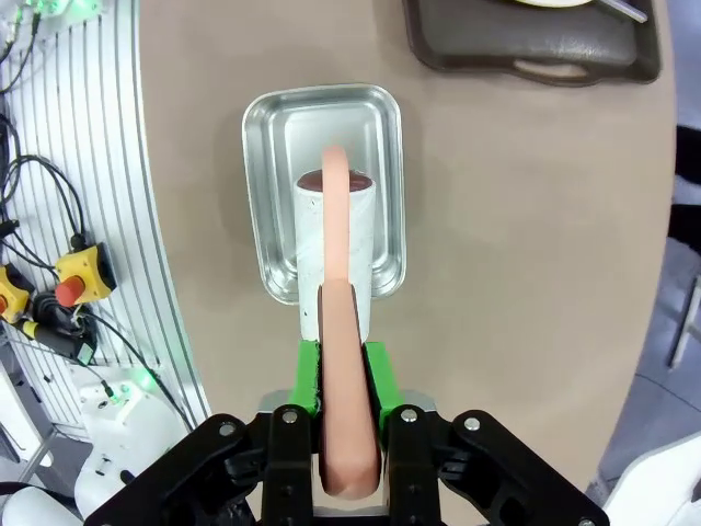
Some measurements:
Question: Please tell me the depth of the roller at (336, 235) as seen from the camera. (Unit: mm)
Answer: Approximately 175 mm.

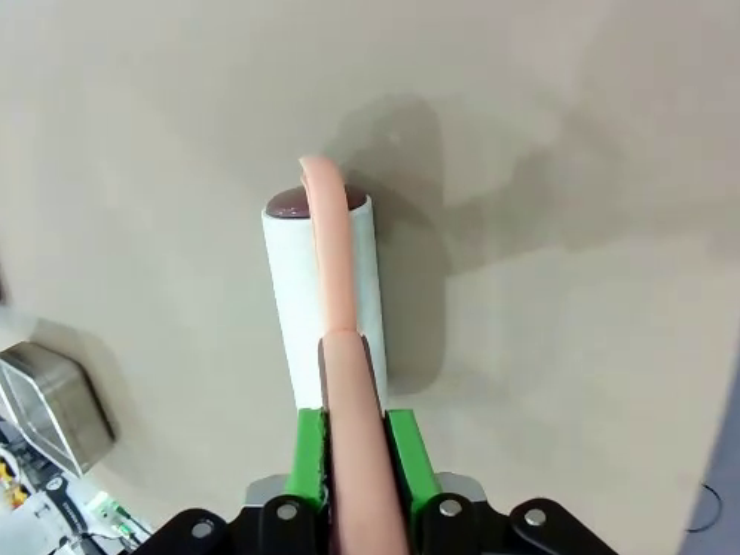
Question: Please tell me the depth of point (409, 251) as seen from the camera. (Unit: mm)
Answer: Approximately 233 mm.

